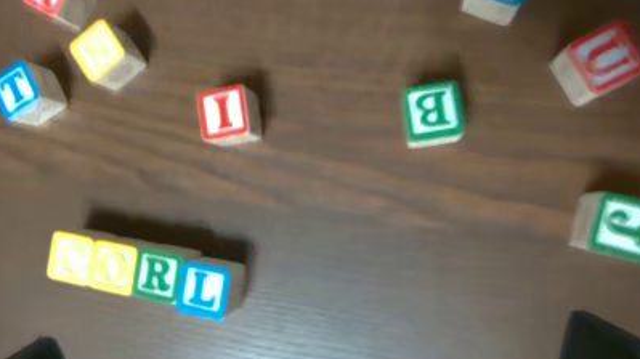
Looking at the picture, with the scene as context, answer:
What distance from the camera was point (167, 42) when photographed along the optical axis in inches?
13.69

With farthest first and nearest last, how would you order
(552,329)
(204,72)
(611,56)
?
(204,72)
(552,329)
(611,56)

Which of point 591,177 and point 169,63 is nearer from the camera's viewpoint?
point 591,177

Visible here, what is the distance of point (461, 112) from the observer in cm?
28.3

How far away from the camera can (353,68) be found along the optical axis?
32.6 centimetres

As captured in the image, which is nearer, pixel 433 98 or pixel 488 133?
pixel 433 98

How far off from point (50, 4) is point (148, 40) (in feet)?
0.212

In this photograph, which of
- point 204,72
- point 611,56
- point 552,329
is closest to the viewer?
point 611,56

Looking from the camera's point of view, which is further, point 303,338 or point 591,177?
point 303,338

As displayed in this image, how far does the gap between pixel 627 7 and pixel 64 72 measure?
361 millimetres

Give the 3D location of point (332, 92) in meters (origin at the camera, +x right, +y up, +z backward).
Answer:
(0.008, 0.055, -0.327)

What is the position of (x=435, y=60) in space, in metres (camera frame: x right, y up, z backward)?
(0.069, 0.072, -0.318)

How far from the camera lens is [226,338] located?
0.331 m

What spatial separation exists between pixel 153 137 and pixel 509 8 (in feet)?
0.762

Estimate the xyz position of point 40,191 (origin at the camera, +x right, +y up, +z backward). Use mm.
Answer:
(-197, -8, -358)

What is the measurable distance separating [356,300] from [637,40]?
0.721 ft

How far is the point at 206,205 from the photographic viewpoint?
33.7 centimetres

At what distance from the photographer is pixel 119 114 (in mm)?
351

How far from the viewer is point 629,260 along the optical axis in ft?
0.968

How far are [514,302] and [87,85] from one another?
0.311m

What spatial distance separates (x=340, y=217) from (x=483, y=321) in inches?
4.05

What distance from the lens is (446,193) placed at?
313 millimetres

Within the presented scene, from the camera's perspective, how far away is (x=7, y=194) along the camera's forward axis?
0.362 metres
